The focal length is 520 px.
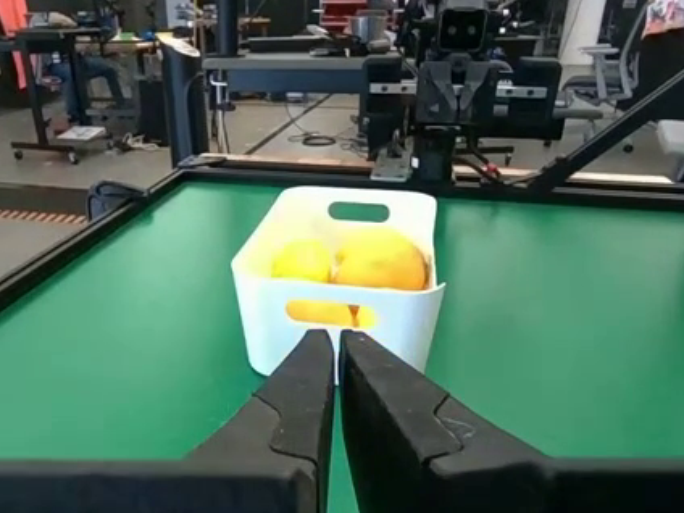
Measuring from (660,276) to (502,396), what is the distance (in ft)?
0.888

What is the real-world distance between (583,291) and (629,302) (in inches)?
1.46

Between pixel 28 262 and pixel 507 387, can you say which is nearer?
pixel 507 387

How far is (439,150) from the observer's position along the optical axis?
0.725 metres

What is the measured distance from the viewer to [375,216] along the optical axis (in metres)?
0.550

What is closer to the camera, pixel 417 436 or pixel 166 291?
pixel 417 436

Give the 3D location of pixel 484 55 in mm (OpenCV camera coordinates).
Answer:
(139, -198, 532)

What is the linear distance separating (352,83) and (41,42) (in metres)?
3.536

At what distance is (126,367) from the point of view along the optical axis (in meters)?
0.371

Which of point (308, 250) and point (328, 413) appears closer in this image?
point (328, 413)

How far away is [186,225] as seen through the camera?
626mm

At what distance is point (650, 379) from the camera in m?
0.379

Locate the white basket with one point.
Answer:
(336, 276)

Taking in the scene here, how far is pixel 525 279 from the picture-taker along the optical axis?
0.516 metres

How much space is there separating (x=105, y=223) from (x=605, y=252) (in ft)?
1.829

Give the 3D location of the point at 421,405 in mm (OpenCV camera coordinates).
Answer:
(11, 21, 73)

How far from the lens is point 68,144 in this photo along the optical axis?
164.96 inches

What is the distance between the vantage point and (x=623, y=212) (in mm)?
700
